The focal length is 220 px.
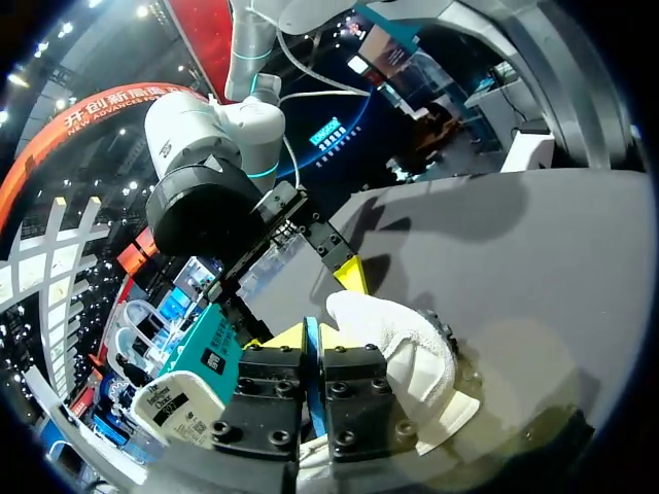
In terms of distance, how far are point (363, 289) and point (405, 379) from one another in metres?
0.072

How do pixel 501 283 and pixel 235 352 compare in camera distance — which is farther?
pixel 235 352

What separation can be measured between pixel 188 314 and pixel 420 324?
20.043 feet

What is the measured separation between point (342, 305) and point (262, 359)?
46 mm

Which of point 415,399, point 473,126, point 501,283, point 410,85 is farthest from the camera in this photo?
point 410,85

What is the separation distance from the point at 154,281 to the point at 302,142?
6417 mm

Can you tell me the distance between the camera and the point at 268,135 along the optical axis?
272mm

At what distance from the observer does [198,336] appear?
40.6 centimetres

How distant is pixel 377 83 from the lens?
12.830 ft

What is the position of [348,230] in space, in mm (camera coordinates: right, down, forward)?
(75, -46, 615)

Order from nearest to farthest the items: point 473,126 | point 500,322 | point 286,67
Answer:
point 500,322 < point 473,126 < point 286,67

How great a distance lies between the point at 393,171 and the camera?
128.01 inches

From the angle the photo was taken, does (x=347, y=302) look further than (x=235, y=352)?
No

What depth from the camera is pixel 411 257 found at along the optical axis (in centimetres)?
29.3

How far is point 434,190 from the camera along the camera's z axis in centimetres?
37.6

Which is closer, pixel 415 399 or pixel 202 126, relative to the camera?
pixel 415 399

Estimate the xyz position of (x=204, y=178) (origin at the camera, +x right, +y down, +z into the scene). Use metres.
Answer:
(-0.074, -0.043, 0.119)

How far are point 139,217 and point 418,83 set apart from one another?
8282mm

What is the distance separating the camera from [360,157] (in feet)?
7.688

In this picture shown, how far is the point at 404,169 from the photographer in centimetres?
312.5

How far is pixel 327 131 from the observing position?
2122 millimetres

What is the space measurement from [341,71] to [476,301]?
2.923 metres

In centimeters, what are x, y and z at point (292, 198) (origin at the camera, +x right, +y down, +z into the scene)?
(-2.1, -3.5, 15.5)
